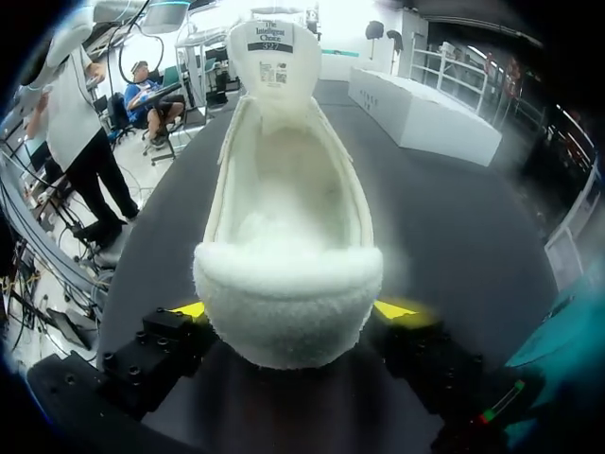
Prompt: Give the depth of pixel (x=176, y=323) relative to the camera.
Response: 6.2cm

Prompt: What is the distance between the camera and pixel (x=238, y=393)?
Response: 9.6cm

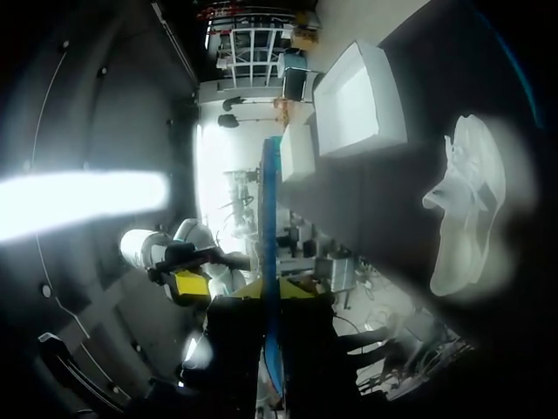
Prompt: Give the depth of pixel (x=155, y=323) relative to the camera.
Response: 251.5cm

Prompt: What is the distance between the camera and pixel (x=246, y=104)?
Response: 416.5cm

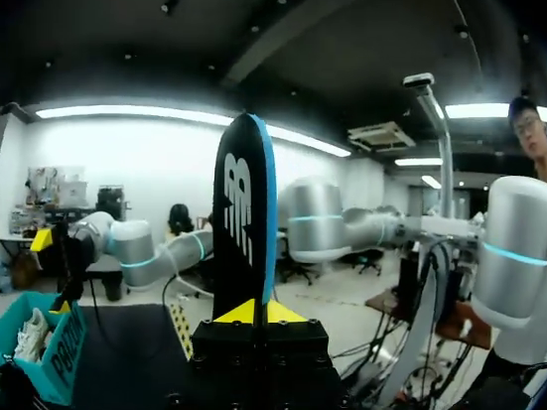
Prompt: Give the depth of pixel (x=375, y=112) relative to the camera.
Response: 348.5cm

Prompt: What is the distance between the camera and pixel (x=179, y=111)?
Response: 254.9cm

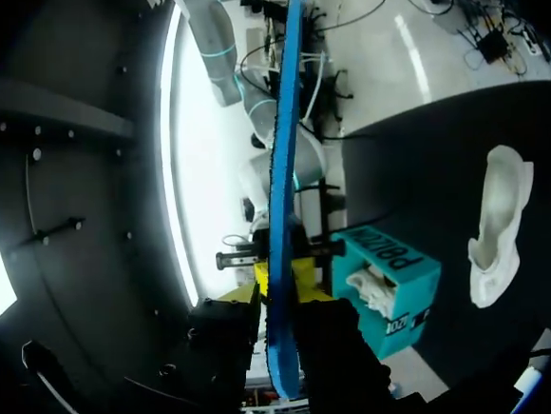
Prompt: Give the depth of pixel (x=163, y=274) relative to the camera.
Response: 304.3cm

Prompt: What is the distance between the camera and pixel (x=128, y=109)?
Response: 232.2cm

